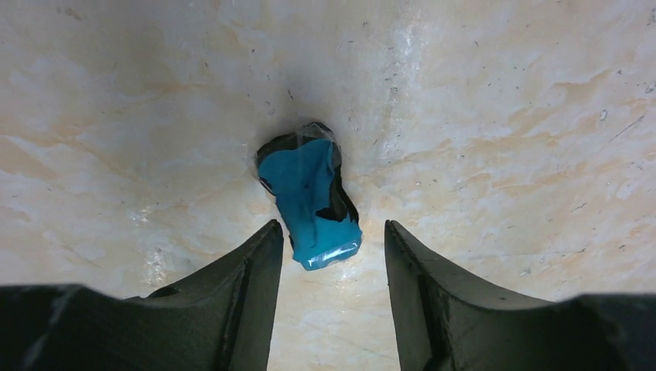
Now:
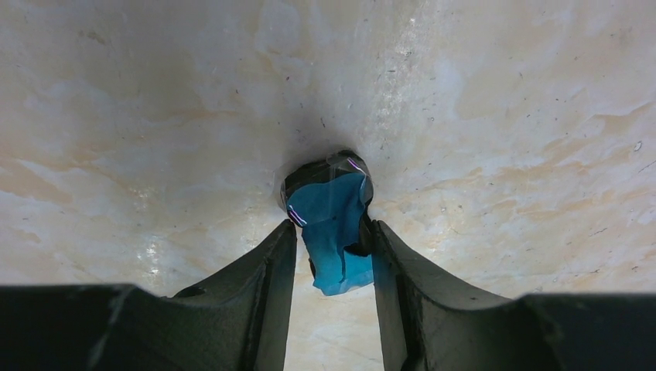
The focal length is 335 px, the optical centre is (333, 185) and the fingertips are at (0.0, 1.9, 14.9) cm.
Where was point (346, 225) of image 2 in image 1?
[316, 191]
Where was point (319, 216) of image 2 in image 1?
[290, 183]
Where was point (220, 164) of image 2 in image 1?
[196, 138]
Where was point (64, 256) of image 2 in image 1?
[53, 236]
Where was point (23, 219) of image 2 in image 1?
[13, 197]
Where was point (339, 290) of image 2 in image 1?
[319, 264]
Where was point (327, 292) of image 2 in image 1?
[308, 267]
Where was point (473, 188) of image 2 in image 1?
[445, 161]
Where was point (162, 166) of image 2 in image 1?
[141, 141]
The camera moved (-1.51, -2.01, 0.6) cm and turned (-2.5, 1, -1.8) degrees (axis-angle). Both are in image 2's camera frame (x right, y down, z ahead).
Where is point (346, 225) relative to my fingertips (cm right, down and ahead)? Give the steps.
Same point in image 1: (316, 191)
Lens distortion: small
Corrected for the turn = (316, 191) rotated by (2.5, -1, 1.8) degrees = (310, 176)
Shift in y = 176 − 225 = -49 px
Pixels from centre = 176 − 185 = -9 px
Depth = (focal length × move down − pixels from centre × move ahead) ÷ shift = (335 × (-2.01) − (-9) × 0.6) ÷ (-49) = (-673.35 − (-5.4)) ÷ (-49) = -667.95 ÷ (-49) = 13.6 cm
Right of the camera = (x − centre x) × depth ÷ focal length = (346 − 333) × 13.6 ÷ 335 = 0.5 cm
Down from the camera = (y − centre y) × depth ÷ focal length = (225 − 185) × 13.6 ÷ 335 = 1.6 cm
From the fingertips = (right, down, depth) − fingertips = (0.5, 1.6, 13.6) − (0.0, 1.9, 14.9) = (0.5, -0.3, -1.3) cm
Between the fingers? maybe
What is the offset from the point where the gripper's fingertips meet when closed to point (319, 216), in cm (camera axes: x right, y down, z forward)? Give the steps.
Same point in image 1: (290, 183)
Lens distortion: small
Corrected for the turn = (290, 183) rotated by (2.5, -1, 1.8) degrees = (284, 167)
Shift in y = 167 − 216 = -49 px
Pixels from centre = 167 − 185 = -18 px
Depth = (focal length × move down − pixels from centre × move ahead) ÷ shift = (335 × (-2.01) − (-18) × 0.6) ÷ (-49) = (-673.35 − (-10.8)) ÷ (-49) = -662.55 ÷ (-49) = 13.5 cm
Right of the camera = (x − centre x) × depth ÷ focal length = (319 − 333) × 13.5 ÷ 335 = -0.6 cm
Down from the camera = (y − centre y) × depth ÷ focal length = (216 − 185) × 13.5 ÷ 335 = 1.2 cm
From the fingertips = (right, down, depth) − fingertips = (-0.6, 1.2, 13.5) − (0.0, 1.9, 14.9) = (-0.6, -0.7, -1.4) cm
Between the fingers? maybe
